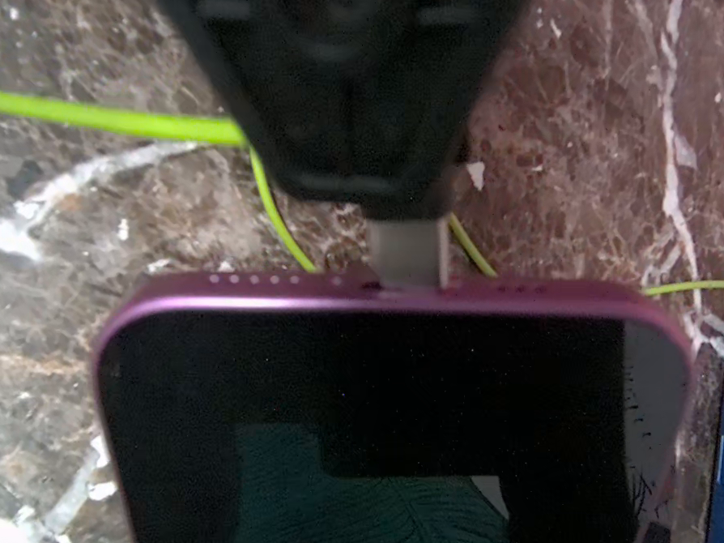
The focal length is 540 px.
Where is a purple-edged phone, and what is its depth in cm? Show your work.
Pixel: (387, 459)
Edge pixels: (133, 529), (636, 529)
Apparent size = 636 − 133 = 503 px
Physical size ≈ 6.7 cm
Depth = focal length × physical size / apparent size = 540 × 6.7 / 503 = 7.2 cm
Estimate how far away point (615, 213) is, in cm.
18.1
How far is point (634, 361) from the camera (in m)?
0.060
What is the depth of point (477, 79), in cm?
4.0
